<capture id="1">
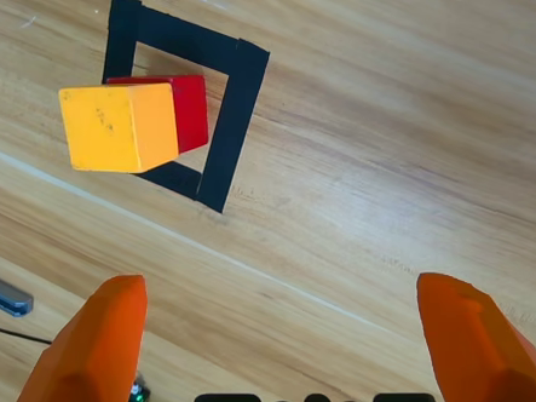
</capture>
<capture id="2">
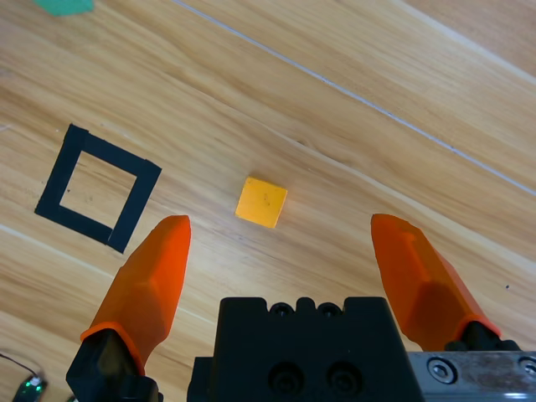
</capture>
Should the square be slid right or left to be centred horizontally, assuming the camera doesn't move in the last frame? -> right
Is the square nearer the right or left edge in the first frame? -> left
